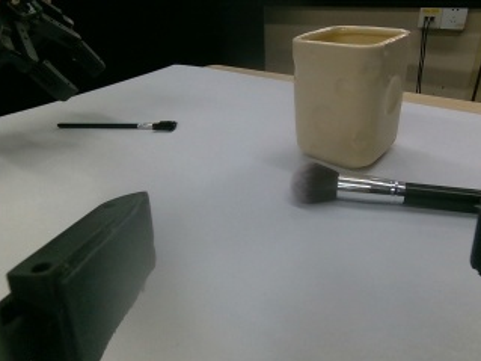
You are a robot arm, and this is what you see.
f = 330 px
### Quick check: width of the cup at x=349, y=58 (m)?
0.094 metres.

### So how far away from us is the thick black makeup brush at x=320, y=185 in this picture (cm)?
25.2 centimetres.

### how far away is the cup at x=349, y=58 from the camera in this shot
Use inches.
9.6 inches.

